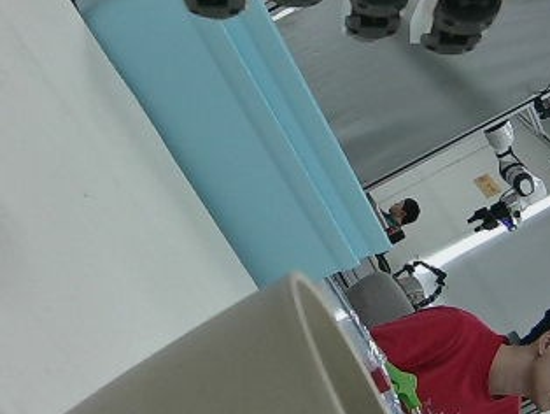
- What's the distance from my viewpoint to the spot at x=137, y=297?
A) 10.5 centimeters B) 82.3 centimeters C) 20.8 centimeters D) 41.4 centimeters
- D
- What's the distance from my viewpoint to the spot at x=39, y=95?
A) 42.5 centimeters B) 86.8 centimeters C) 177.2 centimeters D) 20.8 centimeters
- A
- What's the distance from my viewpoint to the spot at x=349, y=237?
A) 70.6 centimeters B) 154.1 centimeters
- A
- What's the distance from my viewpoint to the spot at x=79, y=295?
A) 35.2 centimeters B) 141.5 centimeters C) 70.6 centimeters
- A
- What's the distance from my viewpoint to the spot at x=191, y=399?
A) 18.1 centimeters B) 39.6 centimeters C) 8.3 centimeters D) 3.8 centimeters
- A
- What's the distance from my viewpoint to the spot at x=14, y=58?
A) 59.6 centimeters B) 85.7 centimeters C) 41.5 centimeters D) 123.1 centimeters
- C
